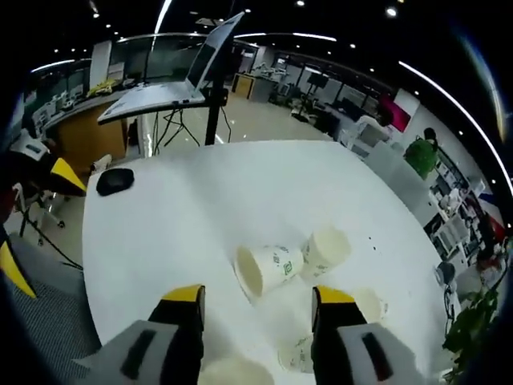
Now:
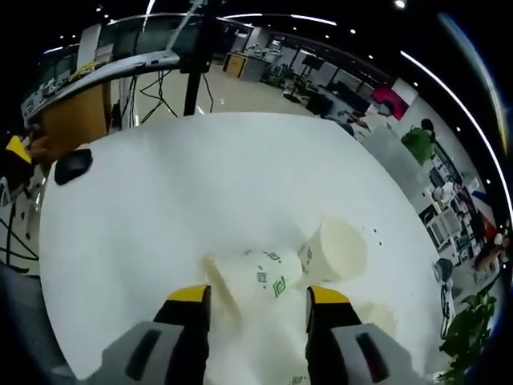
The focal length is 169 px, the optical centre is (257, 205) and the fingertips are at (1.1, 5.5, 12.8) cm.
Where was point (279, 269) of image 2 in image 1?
[287, 257]
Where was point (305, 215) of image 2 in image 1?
[308, 223]
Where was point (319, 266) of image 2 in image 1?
[315, 257]
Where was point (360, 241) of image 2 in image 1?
[343, 238]
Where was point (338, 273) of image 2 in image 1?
[328, 259]
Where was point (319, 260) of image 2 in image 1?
[314, 252]
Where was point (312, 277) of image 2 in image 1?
[311, 265]
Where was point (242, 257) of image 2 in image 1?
[262, 249]
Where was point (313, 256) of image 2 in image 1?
[310, 250]
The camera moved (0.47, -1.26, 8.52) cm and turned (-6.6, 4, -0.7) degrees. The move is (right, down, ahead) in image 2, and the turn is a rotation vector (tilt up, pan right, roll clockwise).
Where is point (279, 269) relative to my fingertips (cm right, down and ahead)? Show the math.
In image 1: (287, 257)
Lens distortion: small
Corrected for the turn = (287, 257) rotated by (6.6, -4, 0.7) degrees = (274, 236)
Parallax in y = 236 - 269 = -33 px
Pixels from centre = 236 - 205 = 31 px
Depth = (focal length * move down - pixels from centre * move ahead) / parallax = (169 * (-1.26) - 31 * 8.52) / (-33) = (-212.94 - 264.12) / (-33) = -477.06 / (-33) = 14.5 cm
Right of the camera ≈ 2.0 cm
Down from the camera ≈ 5.9 cm
Offset = (right, down, depth) - fingertips = (2.0, 5.9, 14.5) - (1.1, 5.5, 12.8) = (0.9, 0.4, 1.7) cm
Would closing now pinch that exact spot? no
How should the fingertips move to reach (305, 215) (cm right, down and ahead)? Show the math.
In image 1: (308, 223)
Lens distortion: too large to triangulate
Depth by eye ≈ 28.0 cm
Right of the camera ≈ 8.3 cm
Down from the camera ≈ 1.7 cm
Offset = (right, down, depth) - fingertips = (8.3, 1.7, 28.0) - (1.1, 5.5, 12.8) = (7.2, -3.8, 15.2) cm
Would closing now pinch that exact spot? no
